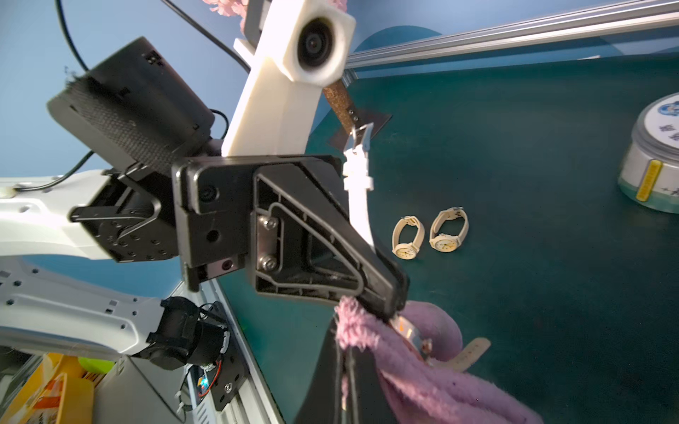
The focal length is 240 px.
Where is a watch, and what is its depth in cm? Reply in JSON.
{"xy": [444, 242], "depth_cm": 34.6}
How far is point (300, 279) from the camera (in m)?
0.118
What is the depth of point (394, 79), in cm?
72.8
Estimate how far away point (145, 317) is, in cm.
36.1
